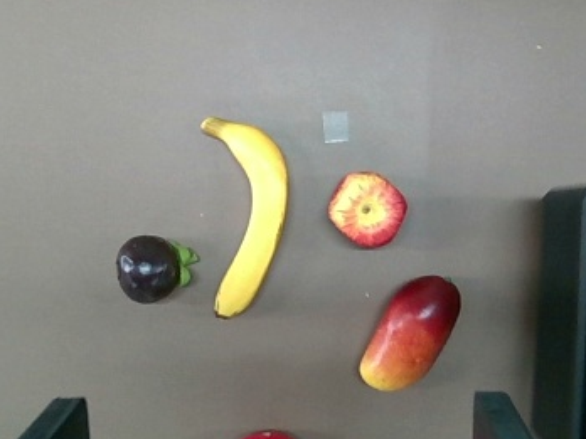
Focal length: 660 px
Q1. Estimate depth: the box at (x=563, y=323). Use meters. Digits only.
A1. 0.572

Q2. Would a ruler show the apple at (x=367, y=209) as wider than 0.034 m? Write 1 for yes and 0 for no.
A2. 1

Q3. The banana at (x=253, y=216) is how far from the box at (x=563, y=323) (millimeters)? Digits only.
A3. 294

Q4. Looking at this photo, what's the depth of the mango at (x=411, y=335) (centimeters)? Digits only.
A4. 59.1

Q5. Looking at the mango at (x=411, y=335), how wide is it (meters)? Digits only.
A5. 0.064

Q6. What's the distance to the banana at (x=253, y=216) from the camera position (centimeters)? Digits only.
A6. 61.2

